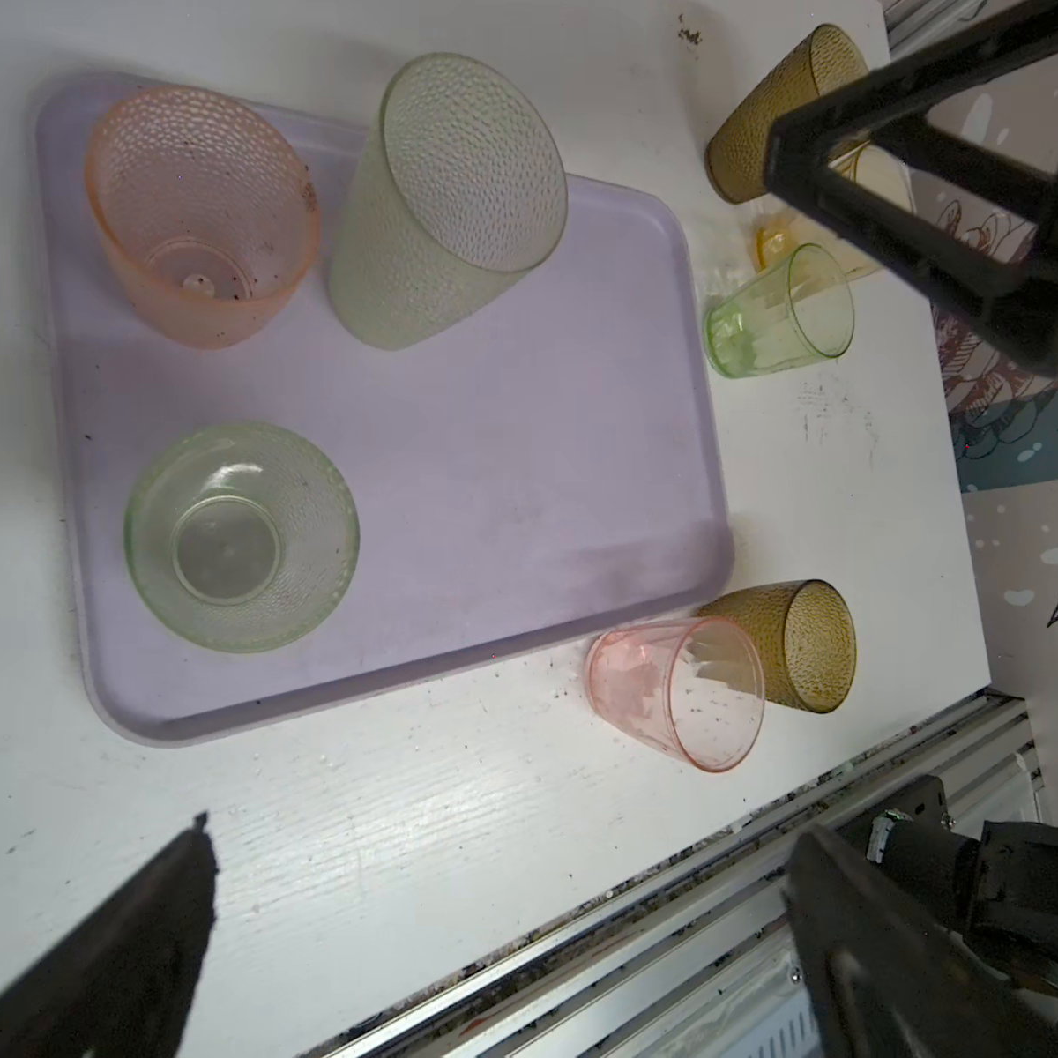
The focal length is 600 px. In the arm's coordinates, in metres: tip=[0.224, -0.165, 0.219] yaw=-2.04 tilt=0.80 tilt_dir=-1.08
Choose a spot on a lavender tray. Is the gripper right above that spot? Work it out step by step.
Lavender tray: at (517, 443)
Where the gripper would land: (261, 706)
Gap right in the picture ≈ 0.135 m
Gap up in the picture ≈ 0.131 m
Picture right, in the arm's axes = (cos(yaw), sin(yaw)) = (cos(-2.04), sin(-2.04)) = (-0.452, -0.892)
Picture up, in the arm's axes = (-sin(yaw), cos(yaw)) = (0.892, -0.452)
Move = gap right × picture right + gap up × picture up = 0.135 × (-0.452, -0.892) + 0.131 × (0.892, -0.452) = (0.056, -0.180) m
Target = tip + move = (0.224, -0.165) + (0.056, -0.180) = (0.280, -0.345) m
Length of the move = √(0.056² + (-0.180)²) = 0.189 m
Lined up (within 0.02 m)? 0.189 ≥ 0.02, so no
